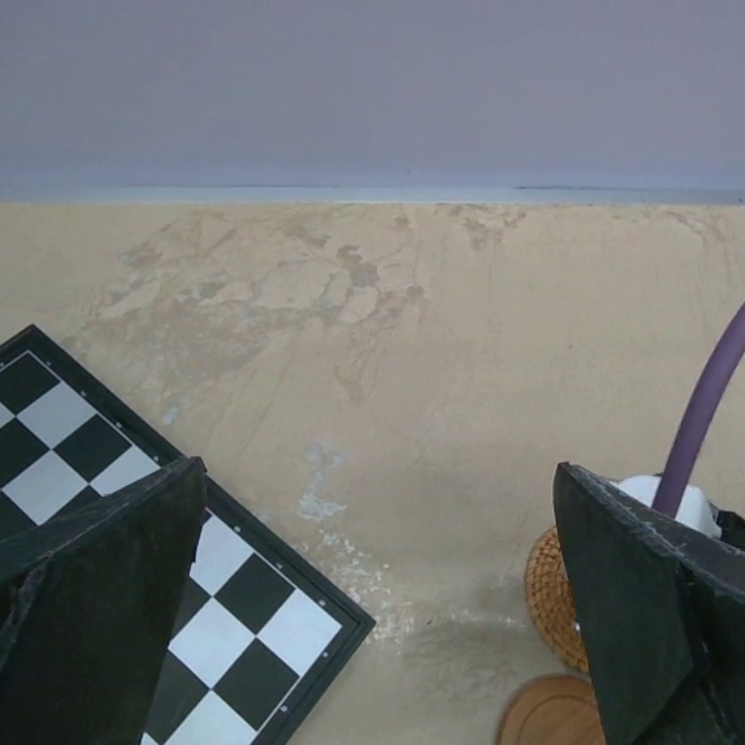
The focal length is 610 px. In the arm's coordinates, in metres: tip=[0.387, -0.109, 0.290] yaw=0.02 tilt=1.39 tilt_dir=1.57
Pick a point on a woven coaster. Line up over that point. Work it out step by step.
Woven coaster: at (548, 590)
Going straight down, the gripper lands at: (333, 633)
Offset right in the image ~ 0.144 m
Offset up in the image ~ 0.032 m
Image right, in the arm's axes = (cos(yaw), sin(yaw)) = (cos(0.02), sin(0.02)) = (1.000, 0.020)
Image up, in the arm's axes = (-sin(yaw), cos(yaw)) = (-0.020, 1.000)
Move = offset right * image right + offset up * image up = 0.144 * (1.000, 0.020) + 0.032 * (-0.020, 1.000) = (0.143, 0.035) m
Target = tip + move = (0.387, -0.109) + (0.143, 0.035) = (0.530, -0.074) m
Distance to move = sqrt(0.143**2 + 0.035**2) = 0.147 m
Lined up before the move (within 0.02 m)? 0.147 >= 0.02, so no
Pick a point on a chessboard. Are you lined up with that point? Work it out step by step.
Chessboard: at (20, 441)
Going straight down, the gripper lands at: (333, 633)
Offset right in the image ~ -0.208 m
Offset up in the image ~ 0.108 m
Image right, in the arm's axes = (cos(yaw), sin(yaw)) = (cos(0.02), sin(0.02)) = (1.000, 0.020)
Image up, in the arm's axes = (-sin(yaw), cos(yaw)) = (-0.020, 1.000)
Move = offset right * image right + offset up * image up = -0.208 * (1.000, 0.020) + 0.108 * (-0.020, 1.000) = (-0.210, 0.104) m
Target = tip + move = (0.387, -0.109) + (-0.210, 0.104) = (0.177, -0.005) m
Distance to move = sqrt((-0.210)**2 + 0.104**2) = 0.234 m
Lined up (within 0.02 m)? 0.234 >= 0.02, so no
